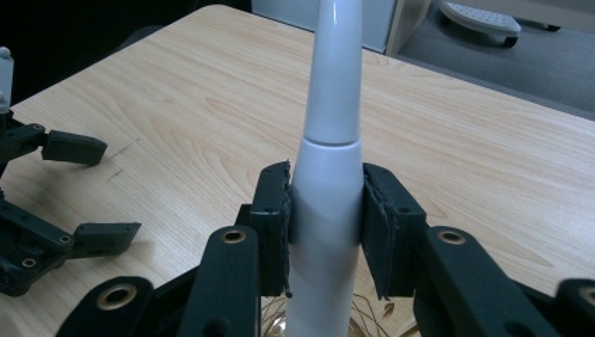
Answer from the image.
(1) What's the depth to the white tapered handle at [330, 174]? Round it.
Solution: Somewhere near 3 in.
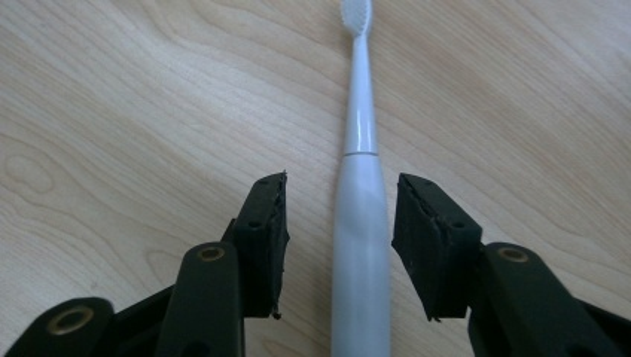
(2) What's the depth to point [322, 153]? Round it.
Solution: Somewhere near 6 in.
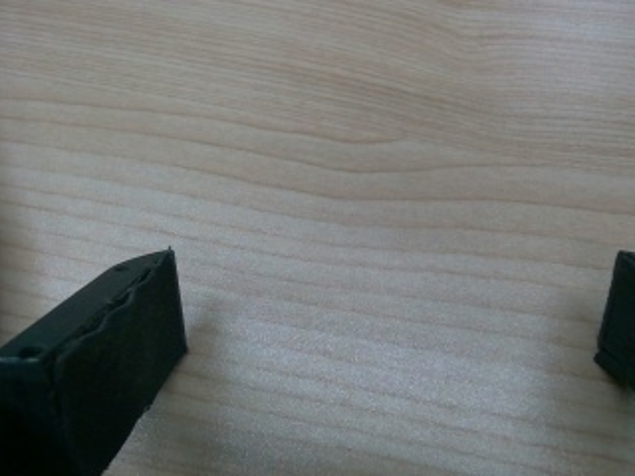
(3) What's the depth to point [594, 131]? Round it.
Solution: Somewhere near 5 in.
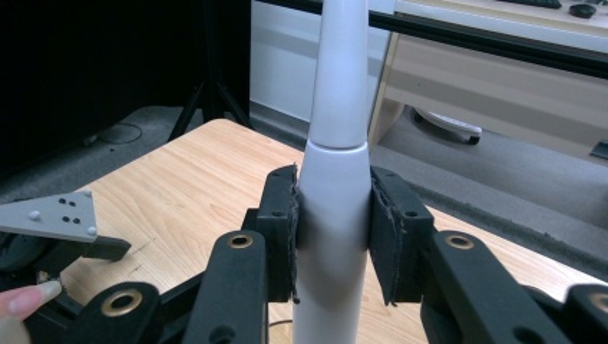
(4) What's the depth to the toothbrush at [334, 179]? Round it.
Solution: Somewhere near 3 in.
